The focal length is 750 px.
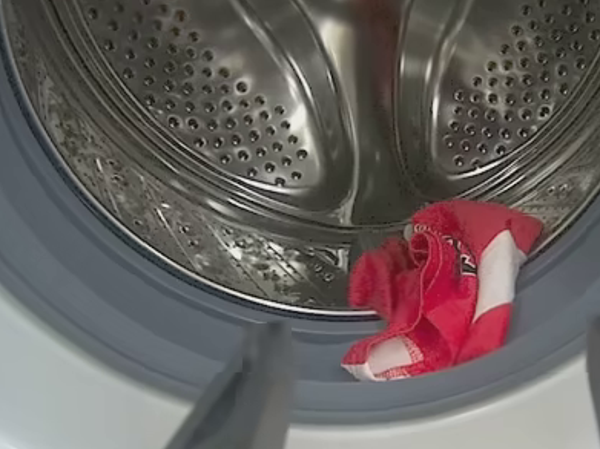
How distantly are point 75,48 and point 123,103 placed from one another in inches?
2.30

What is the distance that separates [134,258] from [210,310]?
4.8 cm

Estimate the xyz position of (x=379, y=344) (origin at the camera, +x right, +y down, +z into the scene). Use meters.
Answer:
(0.041, 0.062, 0.376)

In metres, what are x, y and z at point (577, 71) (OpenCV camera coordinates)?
(0.231, -0.128, 0.597)

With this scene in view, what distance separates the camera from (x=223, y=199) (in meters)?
0.730

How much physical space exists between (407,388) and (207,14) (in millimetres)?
423

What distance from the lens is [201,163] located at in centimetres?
72.9

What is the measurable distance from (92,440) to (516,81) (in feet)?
1.430

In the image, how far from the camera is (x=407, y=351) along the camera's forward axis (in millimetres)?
372

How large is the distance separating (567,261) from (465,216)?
0.073 m

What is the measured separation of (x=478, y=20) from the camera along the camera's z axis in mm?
612

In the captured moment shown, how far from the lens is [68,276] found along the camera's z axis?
347 mm

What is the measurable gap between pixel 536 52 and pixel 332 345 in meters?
0.351

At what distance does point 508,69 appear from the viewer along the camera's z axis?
621mm

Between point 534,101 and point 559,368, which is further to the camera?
point 534,101

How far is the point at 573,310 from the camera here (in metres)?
0.335

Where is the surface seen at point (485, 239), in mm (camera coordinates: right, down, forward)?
(101, 9, 394)

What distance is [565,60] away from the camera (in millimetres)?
601

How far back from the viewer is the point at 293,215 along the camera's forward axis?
2.411 ft

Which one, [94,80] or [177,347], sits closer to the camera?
[177,347]
